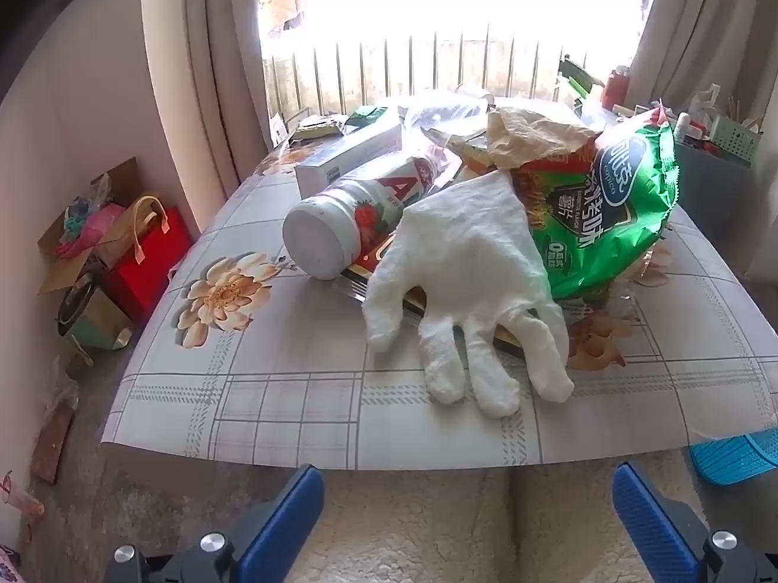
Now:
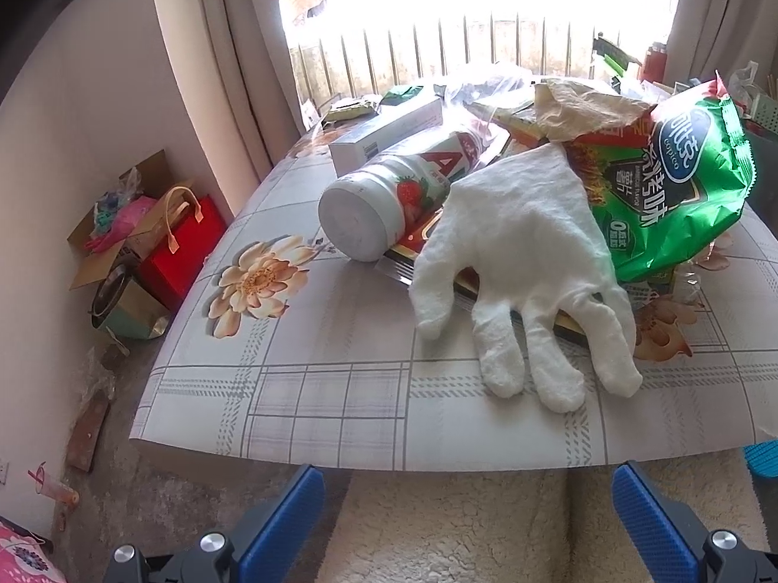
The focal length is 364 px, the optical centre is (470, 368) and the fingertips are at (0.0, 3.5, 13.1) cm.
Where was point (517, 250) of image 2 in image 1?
[460, 271]
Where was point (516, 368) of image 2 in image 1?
[456, 377]
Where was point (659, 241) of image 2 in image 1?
[591, 260]
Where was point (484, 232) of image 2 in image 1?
[431, 254]
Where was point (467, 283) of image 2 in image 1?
[415, 300]
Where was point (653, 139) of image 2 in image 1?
[595, 165]
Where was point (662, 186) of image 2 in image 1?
[600, 210]
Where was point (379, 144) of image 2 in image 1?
[340, 168]
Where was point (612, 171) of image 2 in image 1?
[555, 195]
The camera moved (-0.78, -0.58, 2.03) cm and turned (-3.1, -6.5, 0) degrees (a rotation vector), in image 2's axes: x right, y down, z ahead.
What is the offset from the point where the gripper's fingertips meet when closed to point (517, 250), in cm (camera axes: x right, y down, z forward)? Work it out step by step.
Match in image 1: (460, 271)
Lens distortion: too large to triangulate
Estimated depth: about 20.7 cm
Right of the camera: about 2.8 cm
Down from the camera: about -7.0 cm
Offset = (right, down, depth) - fingertips = (2.8, -7.0, 20.7) - (0.0, 3.5, 13.1) = (2.8, -10.5, 7.6) cm
Is that point where the fingertips would close? no
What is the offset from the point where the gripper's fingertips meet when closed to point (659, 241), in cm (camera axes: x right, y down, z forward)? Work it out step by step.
Match in image 1: (591, 260)
Lens distortion: too large to triangulate
Estimated depth: about 16.8 cm
Right of the camera: about 10.2 cm
Down from the camera: about -6.8 cm
Offset = (right, down, depth) - fingertips = (10.2, -6.8, 16.8) - (0.0, 3.5, 13.1) = (10.2, -10.3, 3.7) cm
Is that point where the fingertips would close? no
